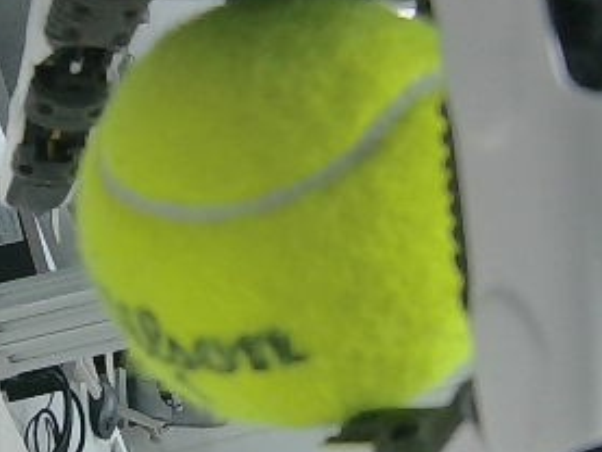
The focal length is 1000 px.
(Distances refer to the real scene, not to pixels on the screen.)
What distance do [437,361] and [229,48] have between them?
0.042 meters

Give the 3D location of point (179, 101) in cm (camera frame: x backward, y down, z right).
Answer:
(-11.0, -1.4, -1.3)

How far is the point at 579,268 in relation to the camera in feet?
0.258

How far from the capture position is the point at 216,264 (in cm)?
10.9

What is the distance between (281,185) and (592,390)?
0.039m

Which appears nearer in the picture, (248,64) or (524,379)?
(524,379)

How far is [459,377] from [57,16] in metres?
0.105

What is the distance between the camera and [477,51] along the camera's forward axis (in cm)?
7.8

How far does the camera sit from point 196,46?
111mm

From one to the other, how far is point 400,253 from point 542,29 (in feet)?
0.127

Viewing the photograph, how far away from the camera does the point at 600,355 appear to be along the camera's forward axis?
0.080 metres

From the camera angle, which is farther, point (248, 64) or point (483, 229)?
point (248, 64)

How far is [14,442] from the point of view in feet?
2.527

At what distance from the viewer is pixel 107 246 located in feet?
0.393

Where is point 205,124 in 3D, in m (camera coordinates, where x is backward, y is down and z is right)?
(-0.108, -0.011, -0.010)

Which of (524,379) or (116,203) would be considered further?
(116,203)

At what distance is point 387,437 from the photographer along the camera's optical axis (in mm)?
110

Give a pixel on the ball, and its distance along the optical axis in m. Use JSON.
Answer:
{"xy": [274, 209], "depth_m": 0.106}
